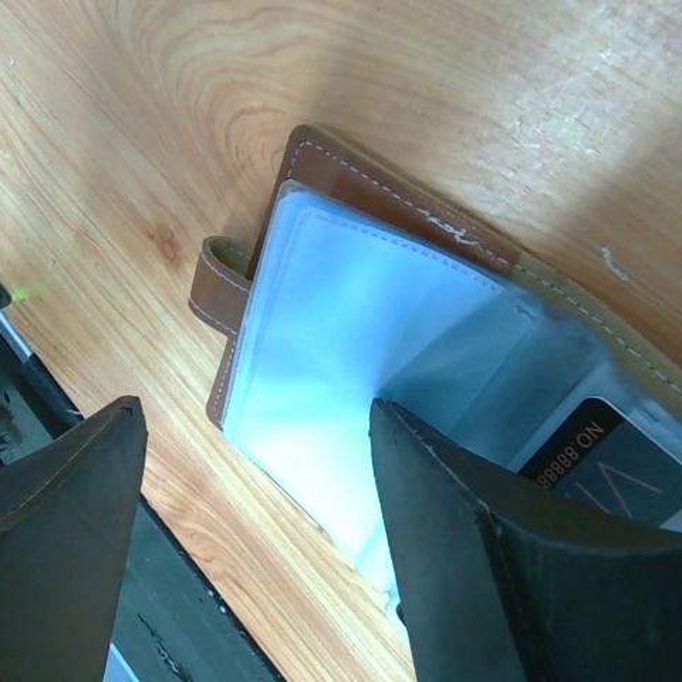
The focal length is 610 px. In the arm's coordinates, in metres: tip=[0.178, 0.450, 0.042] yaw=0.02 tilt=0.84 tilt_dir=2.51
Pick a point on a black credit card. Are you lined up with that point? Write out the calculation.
Black credit card: at (600, 462)
Spot straight below the gripper: (277, 391)
Gap right in the image ≈ 0.075 m
Gap up in the image ≈ 0.010 m (as if seen from straight overhead; perspective puts the point's pixel below the landing spot)
Image right, in the arm's axes = (cos(yaw), sin(yaw)) = (cos(0.02), sin(0.02)) = (1.000, 0.020)
Image up, in the arm's axes = (-sin(yaw), cos(yaw)) = (-0.020, 1.000)
Move = gap right × image right + gap up × image up = 0.075 × (1.000, 0.020) + 0.010 × (-0.020, 1.000) = (0.075, 0.011) m
Target = tip + move = (0.178, 0.450) + (0.075, 0.011) = (0.253, 0.461) m
Distance to move = √(0.075² + 0.011²) = 0.076 m
Lined up (within 0.02 m)? 0.076 ≥ 0.02, so no
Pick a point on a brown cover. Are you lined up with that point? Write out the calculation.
Brown cover: at (327, 164)
Spot straight below the gripper: (277, 391)
Gap right in the image ≈ 0.004 m
Gap up in the image ≈ 0.056 m
Image right, in the arm's axes = (cos(yaw), sin(yaw)) = (cos(0.02), sin(0.02)) = (1.000, 0.020)
Image up, in the arm's axes = (-sin(yaw), cos(yaw)) = (-0.020, 1.000)
Move = gap right × image right + gap up × image up = 0.004 × (1.000, 0.020) + 0.056 × (-0.020, 1.000) = (0.003, 0.056) m
Target = tip + move = (0.178, 0.450) + (0.003, 0.056) = (0.181, 0.506) m
Distance to move = √(0.003² + 0.056²) = 0.056 m
Lined up (within 0.02 m)? 0.056 ≥ 0.02, so no
